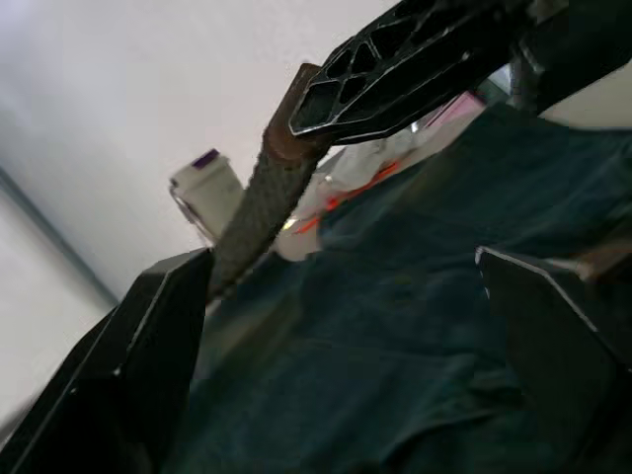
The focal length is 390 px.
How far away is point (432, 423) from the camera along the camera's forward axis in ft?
0.65

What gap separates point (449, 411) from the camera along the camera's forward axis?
197 mm

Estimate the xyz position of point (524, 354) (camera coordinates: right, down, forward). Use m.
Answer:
(0.046, 0.026, 0.084)

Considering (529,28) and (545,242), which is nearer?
(529,28)

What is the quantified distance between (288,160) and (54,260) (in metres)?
0.85

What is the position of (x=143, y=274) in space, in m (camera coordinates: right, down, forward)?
(-0.035, 0.008, 0.079)

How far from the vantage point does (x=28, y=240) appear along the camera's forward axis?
79.3cm

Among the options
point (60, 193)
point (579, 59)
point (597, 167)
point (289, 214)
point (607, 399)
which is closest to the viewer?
point (607, 399)

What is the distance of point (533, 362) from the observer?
0.08m

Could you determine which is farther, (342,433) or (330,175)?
(330,175)

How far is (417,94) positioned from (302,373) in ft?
0.86

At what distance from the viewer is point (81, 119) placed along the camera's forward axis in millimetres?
826

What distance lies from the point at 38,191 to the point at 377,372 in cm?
86.6

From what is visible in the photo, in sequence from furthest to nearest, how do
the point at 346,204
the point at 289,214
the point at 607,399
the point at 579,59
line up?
1. the point at 346,204
2. the point at 289,214
3. the point at 579,59
4. the point at 607,399

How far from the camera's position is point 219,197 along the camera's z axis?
1.644 ft

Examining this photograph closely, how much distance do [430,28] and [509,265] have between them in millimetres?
76

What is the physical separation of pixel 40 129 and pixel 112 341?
3.187 feet

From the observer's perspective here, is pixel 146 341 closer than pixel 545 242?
Yes

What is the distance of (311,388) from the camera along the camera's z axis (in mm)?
306

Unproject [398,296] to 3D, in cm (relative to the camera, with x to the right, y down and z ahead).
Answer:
(6.7, 4.9, 31.6)

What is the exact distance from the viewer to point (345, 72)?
0.14m

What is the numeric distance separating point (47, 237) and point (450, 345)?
889 mm

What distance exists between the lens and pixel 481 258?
10.7cm
